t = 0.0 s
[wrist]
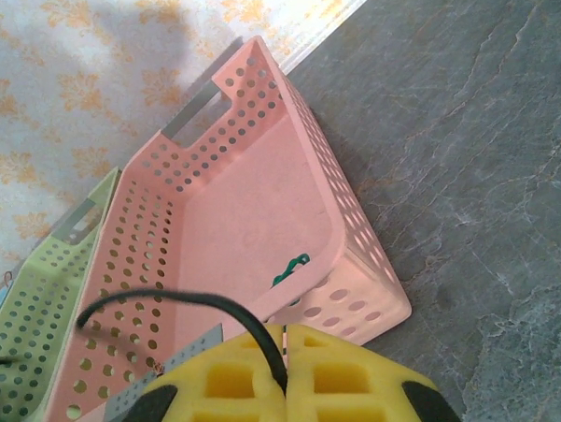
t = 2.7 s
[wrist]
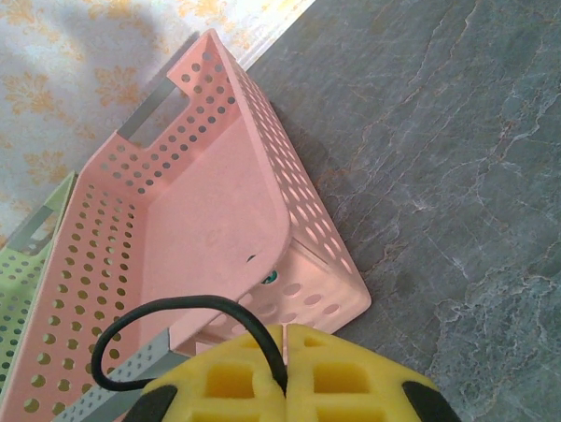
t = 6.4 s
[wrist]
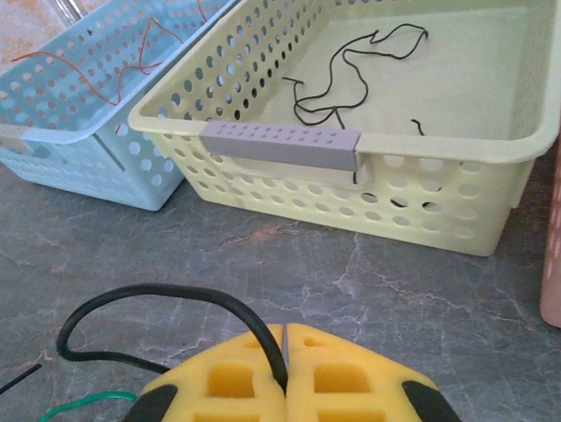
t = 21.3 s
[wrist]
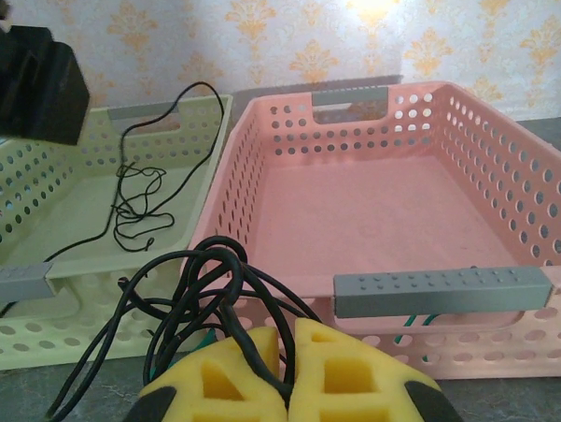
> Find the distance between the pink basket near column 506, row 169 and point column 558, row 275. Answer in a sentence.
The Euclidean distance from the pink basket near column 506, row 169 to point column 558, row 275 measures 157 mm.
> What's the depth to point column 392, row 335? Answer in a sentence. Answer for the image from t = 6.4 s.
The depth of point column 392, row 335 is 173 mm.
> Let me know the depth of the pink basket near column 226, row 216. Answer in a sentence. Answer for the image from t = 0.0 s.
Seen from the camera, the pink basket near column 226, row 216 lies at a depth of 362 mm.
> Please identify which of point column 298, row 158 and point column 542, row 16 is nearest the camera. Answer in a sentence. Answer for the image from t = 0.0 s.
In the comparison between point column 298, row 158 and point column 542, row 16, the closer to the camera is point column 542, row 16.
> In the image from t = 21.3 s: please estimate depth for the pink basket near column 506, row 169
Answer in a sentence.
The depth of the pink basket near column 506, row 169 is 266 mm.
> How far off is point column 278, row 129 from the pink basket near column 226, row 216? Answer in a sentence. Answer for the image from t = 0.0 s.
The straight-line distance between the pink basket near column 226, row 216 and point column 278, row 129 is 107 mm.
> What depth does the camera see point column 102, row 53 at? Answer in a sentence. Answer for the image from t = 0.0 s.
The z-distance from the camera to point column 102, row 53 is 413 mm.
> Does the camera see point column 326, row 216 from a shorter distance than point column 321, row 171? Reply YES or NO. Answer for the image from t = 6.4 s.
NO
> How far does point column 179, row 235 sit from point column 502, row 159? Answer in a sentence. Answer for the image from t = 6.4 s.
Going straight from point column 502, row 159 to point column 179, row 235 covers 203 mm.
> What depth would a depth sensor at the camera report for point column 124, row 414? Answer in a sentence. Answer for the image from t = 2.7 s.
From the lens, point column 124, row 414 is about 163 mm away.
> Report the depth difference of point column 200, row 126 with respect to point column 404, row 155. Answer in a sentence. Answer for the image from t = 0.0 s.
From the viewpoint, point column 200, row 126 is farther than point column 404, row 155 by approximately 138 mm.
